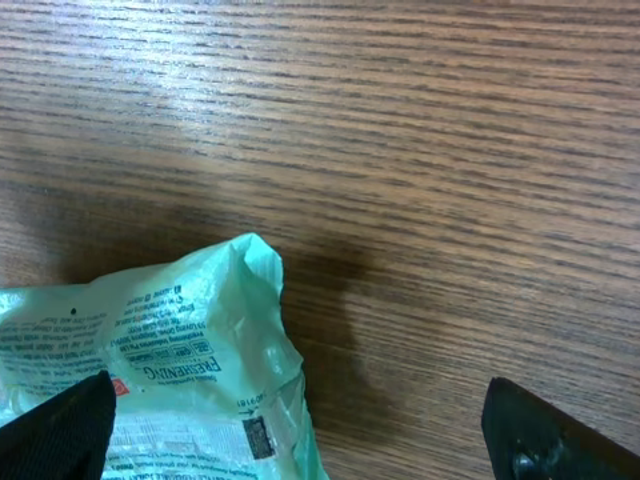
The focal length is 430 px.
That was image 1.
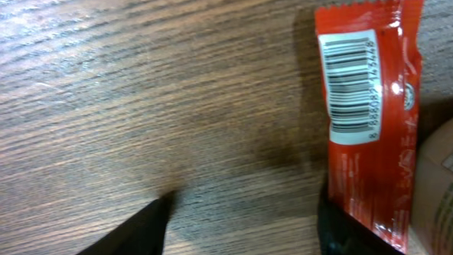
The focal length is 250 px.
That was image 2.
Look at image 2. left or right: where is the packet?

right

